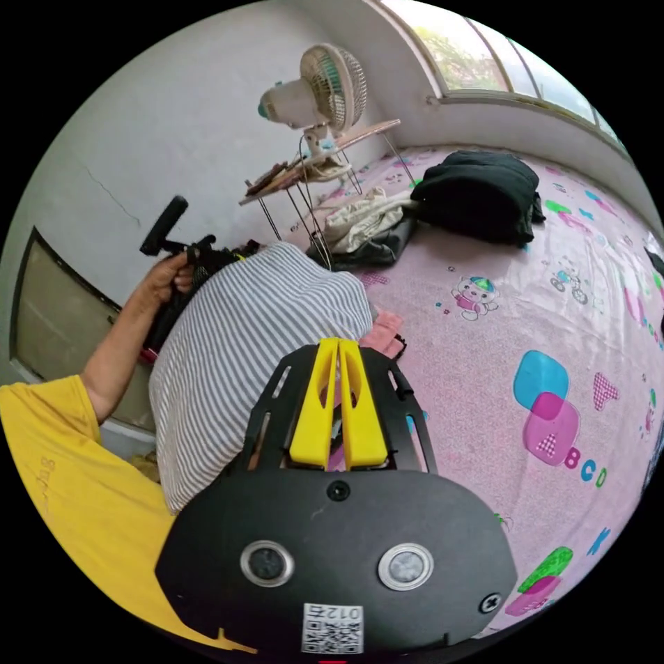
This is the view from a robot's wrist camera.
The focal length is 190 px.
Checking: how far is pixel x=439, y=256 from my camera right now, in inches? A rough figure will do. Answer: Estimated at 25 inches.
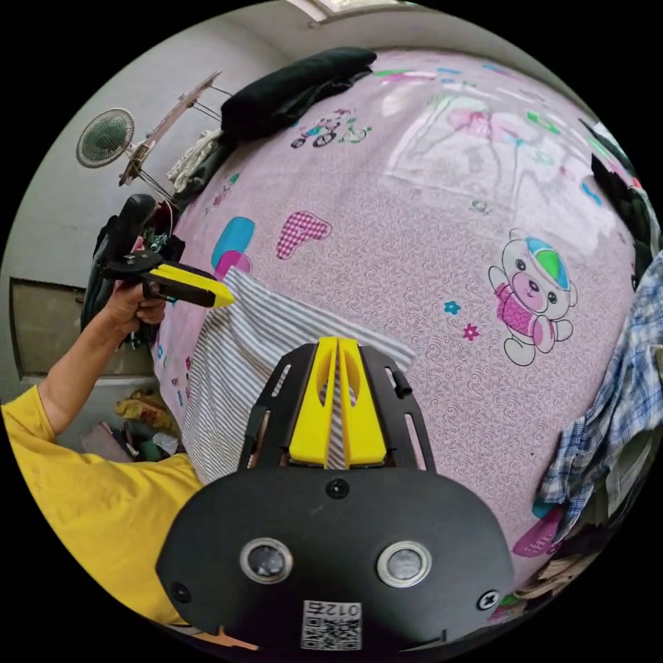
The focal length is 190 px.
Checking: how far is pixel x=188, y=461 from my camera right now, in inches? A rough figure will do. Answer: Estimated at 16 inches.
